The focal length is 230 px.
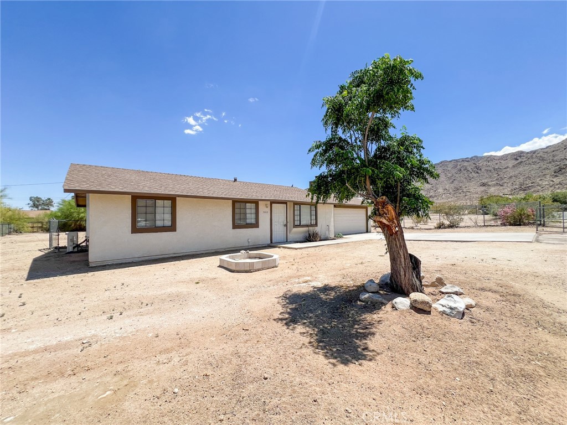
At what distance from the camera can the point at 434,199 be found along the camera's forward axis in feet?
203

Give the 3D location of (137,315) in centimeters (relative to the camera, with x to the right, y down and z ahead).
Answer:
(-279, 197, 436)

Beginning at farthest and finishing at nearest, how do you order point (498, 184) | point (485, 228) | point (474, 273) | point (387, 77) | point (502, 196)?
point (498, 184) > point (502, 196) > point (485, 228) > point (474, 273) > point (387, 77)

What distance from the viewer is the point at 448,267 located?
6711mm

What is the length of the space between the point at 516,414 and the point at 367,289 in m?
2.84

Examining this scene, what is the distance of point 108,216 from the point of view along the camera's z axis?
8.77 metres

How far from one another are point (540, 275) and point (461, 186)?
253 ft

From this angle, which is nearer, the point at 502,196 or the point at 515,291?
the point at 515,291

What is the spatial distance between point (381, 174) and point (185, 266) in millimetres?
7299

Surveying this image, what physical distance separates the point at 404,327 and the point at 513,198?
49.4 m

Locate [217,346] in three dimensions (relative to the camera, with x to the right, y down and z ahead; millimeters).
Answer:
(-909, 1861, 3172)

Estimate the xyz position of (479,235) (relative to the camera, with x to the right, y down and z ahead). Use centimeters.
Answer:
(1295, 152, 1510)

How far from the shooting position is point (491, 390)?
7.79 ft

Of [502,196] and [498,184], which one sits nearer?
[502,196]

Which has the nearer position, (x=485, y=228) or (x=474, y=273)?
(x=474, y=273)

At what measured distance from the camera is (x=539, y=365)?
277 centimetres

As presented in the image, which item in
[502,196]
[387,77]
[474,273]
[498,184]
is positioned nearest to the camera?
[387,77]

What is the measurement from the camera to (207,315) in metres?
4.29

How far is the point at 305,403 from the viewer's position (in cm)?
216

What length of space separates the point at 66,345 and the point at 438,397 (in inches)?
190

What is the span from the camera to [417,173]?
516 cm

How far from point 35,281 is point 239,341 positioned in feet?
24.4

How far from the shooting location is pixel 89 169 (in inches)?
390
